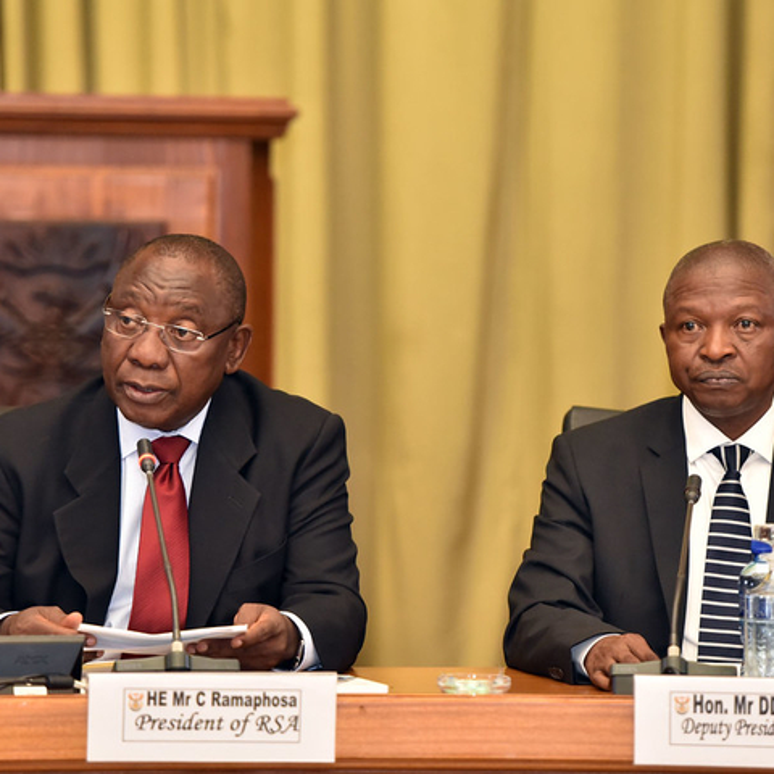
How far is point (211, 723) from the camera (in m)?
8.117
